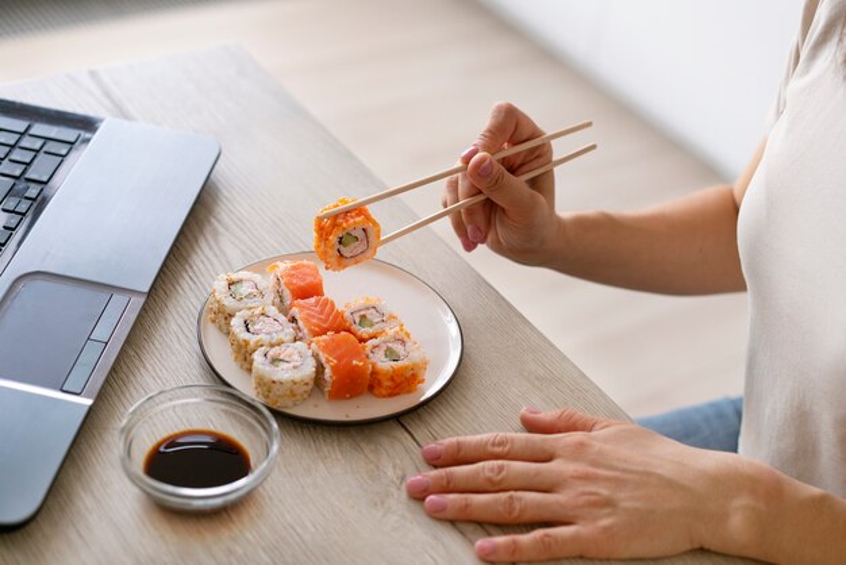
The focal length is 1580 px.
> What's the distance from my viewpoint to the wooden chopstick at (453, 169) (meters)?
The wooden chopstick at (453, 169) sits about 1.126 m away.
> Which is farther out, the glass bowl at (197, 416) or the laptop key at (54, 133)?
The laptop key is further.
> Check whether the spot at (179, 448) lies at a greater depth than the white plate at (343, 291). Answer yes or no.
no
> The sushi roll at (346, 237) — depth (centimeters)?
I'd say 109.0 cm.
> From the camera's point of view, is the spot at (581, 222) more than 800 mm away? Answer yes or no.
yes
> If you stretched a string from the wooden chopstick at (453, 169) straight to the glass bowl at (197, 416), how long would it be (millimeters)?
It comes to 270 mm.
